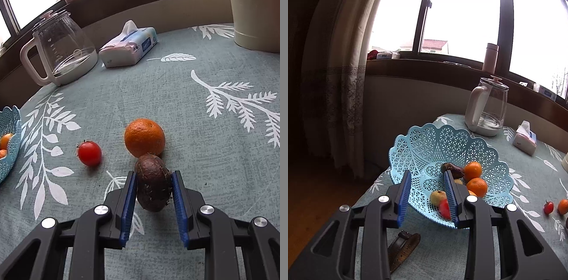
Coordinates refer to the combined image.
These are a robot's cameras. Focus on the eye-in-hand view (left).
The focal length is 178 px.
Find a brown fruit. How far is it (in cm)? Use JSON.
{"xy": [152, 186], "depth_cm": 10.9}
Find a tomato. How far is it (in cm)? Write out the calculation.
Location: (90, 153)
Endpoints: (89, 140), (89, 167)
Size in pixels = 167 - 140 = 27 px
Actual size ≈ 2.9 cm
Distance from the camera = focal length · actual size / size in pixels = 178 · 2.9 / 27 = 19.1 cm
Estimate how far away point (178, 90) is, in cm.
24.1
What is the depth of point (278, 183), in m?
0.12
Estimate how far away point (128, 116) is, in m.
0.23
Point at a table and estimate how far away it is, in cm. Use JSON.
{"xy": [242, 142], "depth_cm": 15.5}
